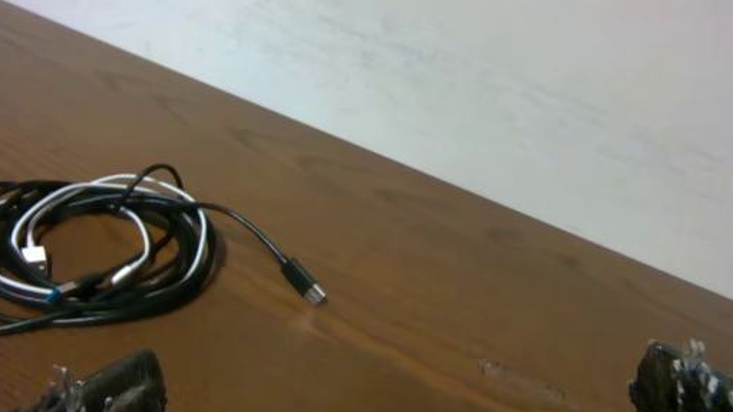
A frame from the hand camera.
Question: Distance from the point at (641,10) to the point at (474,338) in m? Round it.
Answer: About 0.39 m

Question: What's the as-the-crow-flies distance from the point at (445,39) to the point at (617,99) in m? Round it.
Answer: About 0.21 m

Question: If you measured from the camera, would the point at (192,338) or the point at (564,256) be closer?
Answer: The point at (192,338)

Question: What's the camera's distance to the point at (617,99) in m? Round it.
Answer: About 0.52 m

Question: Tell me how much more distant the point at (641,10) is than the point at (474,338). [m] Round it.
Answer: About 0.11 m

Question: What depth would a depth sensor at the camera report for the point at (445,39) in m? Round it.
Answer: About 0.56 m

